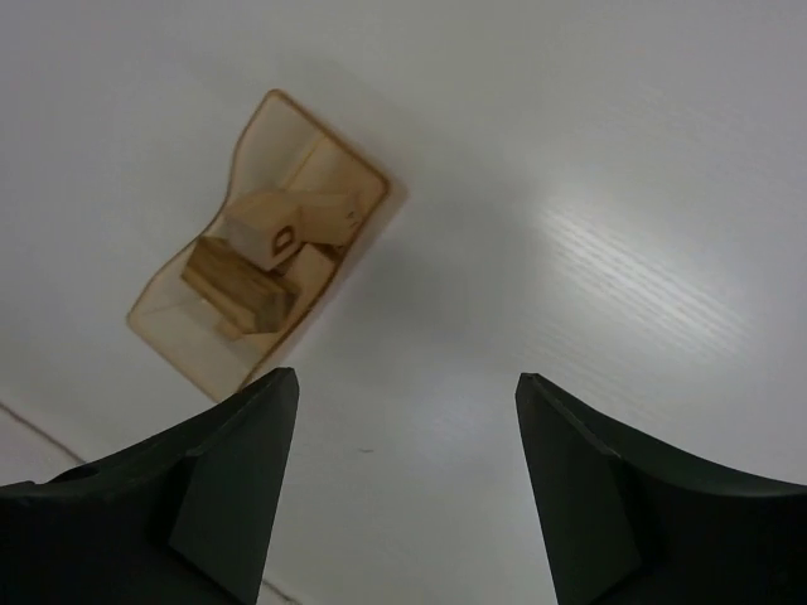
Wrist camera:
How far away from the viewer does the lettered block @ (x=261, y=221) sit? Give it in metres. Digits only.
0.265
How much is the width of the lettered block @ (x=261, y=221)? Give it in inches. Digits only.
1.6
